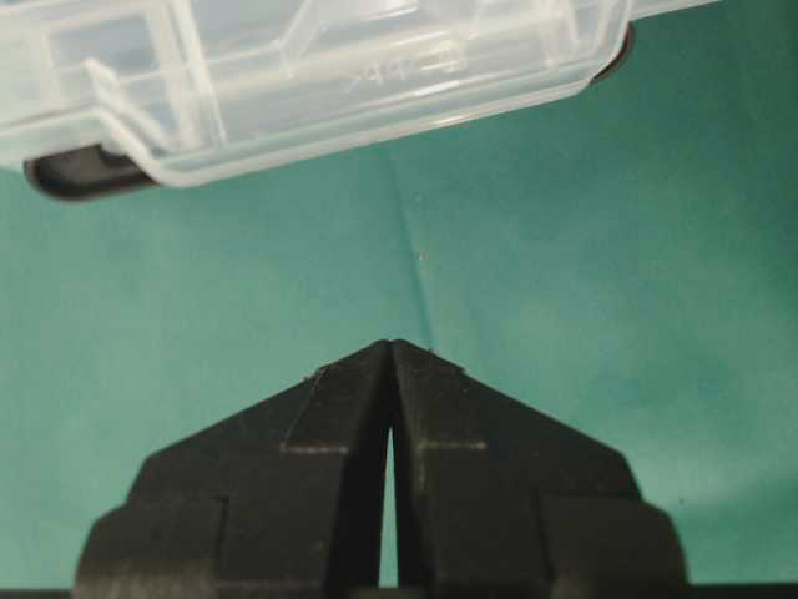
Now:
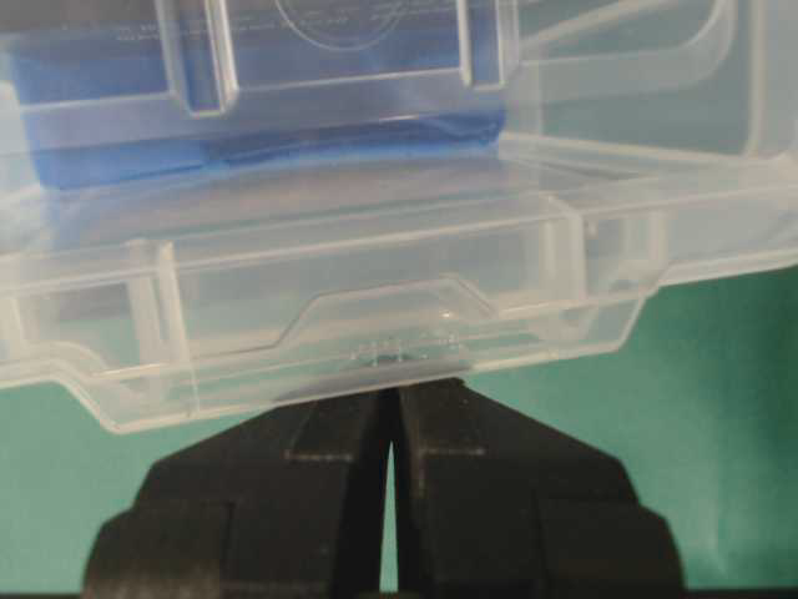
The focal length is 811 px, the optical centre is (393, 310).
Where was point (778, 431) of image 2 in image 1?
out of view
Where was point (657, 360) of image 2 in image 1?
[700, 197]
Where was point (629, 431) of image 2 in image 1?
[682, 277]
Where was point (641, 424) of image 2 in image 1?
[694, 269]
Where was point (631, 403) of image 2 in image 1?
[680, 247]
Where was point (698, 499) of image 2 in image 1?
[769, 344]
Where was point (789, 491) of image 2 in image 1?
out of view
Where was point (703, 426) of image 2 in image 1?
[761, 263]
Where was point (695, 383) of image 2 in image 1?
[744, 218]
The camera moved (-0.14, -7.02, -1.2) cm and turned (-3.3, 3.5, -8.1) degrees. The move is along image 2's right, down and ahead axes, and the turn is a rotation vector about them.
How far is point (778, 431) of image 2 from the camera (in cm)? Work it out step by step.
Same point in image 1: out of view, so can't triangulate
Depth ≈ 36.4 cm
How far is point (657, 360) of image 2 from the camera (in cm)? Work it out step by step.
Same point in image 1: (700, 197)
Lens distortion: small
With the camera's turn undone = (700, 197) rotated by (3.3, -3.5, 8.1) degrees = (663, 193)
Disparity in y = 193 - 360 = -167 px
Pixels from centre = 193 - 310 = -117 px
Depth = (focal length × move down - pixels from centre × move ahead) / disparity = (811 × (-7.02) - (-117) × (-1.2)) / (-167) = (-5693.22 - 140.4) / (-167) = -5833.62 / (-167) = 34.9 cm
